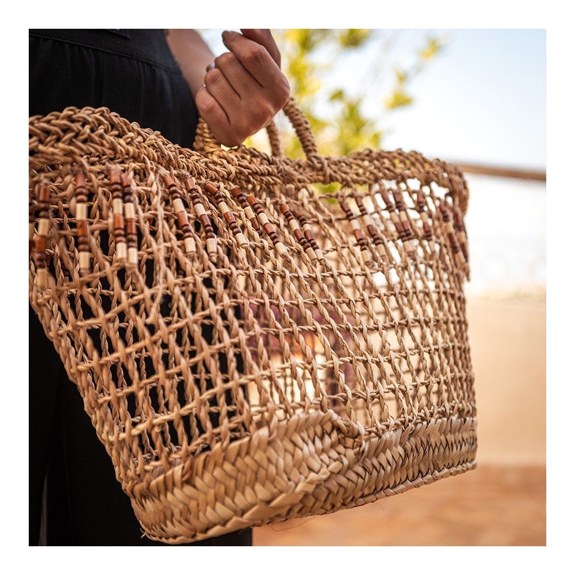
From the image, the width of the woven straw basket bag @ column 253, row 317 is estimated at 41.0 centimetres.
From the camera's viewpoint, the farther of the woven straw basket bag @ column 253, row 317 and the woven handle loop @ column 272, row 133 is the woven handle loop.
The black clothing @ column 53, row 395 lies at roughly 84.0 centimetres from the camera.
